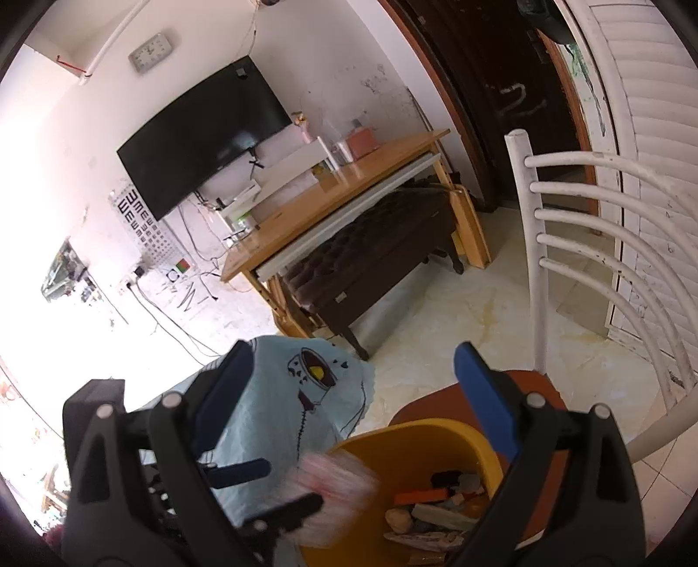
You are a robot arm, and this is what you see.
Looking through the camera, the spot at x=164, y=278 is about 137.3 centimeters away.
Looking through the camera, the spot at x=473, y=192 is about 175.3 centimeters away.
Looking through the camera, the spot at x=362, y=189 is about 102.8 centimeters away.
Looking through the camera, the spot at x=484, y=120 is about 138.5 centimeters away.
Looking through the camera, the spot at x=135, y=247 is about 124.3 centimeters away.
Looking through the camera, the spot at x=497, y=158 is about 150.9 centimeters away.
